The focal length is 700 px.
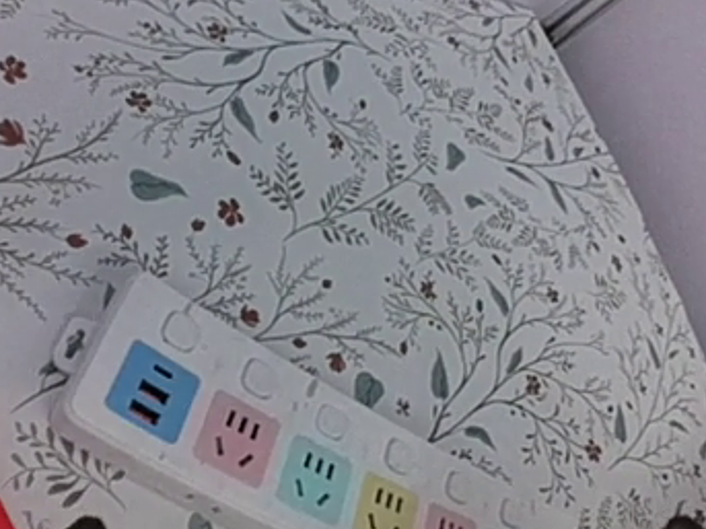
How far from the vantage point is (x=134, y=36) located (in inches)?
15.29

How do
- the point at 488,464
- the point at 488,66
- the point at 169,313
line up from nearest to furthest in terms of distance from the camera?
the point at 169,313 < the point at 488,464 < the point at 488,66

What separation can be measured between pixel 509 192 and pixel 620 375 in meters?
0.180

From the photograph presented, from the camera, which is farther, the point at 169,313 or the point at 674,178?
the point at 674,178

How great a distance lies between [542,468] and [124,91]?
1.158 ft

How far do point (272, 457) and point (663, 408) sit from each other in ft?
1.363

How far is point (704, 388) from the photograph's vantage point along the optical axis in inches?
25.34

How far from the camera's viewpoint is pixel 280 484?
0.297 m

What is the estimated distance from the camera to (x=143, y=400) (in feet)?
0.906

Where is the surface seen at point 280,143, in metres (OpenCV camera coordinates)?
(-0.045, -0.074, 0.426)

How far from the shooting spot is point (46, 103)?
33.4 cm

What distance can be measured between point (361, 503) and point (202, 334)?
107 mm

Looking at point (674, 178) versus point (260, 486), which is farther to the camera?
point (674, 178)

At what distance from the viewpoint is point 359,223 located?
1.443 feet

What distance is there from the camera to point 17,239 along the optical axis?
298 mm

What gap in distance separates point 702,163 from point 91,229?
646mm

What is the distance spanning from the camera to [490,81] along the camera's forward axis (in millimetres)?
623

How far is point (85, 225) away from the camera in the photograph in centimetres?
32.4

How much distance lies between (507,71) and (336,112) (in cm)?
25.6

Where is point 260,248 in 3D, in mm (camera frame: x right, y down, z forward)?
(-51, -9, 384)

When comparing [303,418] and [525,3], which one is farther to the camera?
[525,3]

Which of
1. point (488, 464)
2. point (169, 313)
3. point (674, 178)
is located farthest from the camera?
point (674, 178)

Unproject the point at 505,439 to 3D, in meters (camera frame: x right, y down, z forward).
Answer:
(0.097, 0.114, 0.439)
